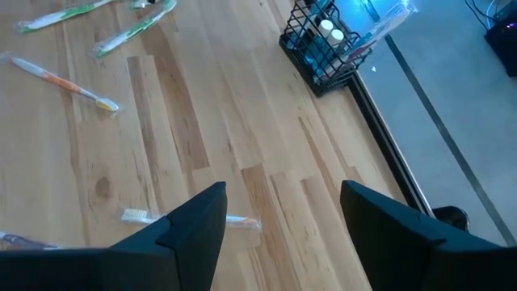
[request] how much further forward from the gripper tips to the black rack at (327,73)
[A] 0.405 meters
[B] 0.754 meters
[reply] A
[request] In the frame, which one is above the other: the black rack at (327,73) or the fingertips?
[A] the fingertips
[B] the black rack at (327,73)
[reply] B
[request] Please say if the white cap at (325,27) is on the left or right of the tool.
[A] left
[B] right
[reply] B
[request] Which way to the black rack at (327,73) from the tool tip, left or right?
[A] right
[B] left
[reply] A
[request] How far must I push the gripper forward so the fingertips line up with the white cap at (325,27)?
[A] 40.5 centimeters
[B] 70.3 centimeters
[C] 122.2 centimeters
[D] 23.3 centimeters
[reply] A
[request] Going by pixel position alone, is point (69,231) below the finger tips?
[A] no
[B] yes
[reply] B
